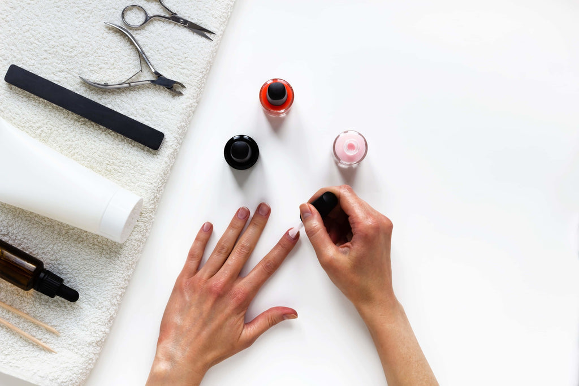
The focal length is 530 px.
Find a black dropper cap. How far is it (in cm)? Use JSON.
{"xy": [54, 286], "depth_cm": 50.8}
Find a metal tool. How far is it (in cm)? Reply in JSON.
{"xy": [127, 83], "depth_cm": 53.5}
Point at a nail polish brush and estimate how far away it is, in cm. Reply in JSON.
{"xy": [321, 208], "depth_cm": 51.4}
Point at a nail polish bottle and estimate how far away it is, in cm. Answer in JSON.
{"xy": [276, 96], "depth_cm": 50.4}
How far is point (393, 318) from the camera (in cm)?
52.8
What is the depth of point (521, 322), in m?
0.55
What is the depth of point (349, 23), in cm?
55.3
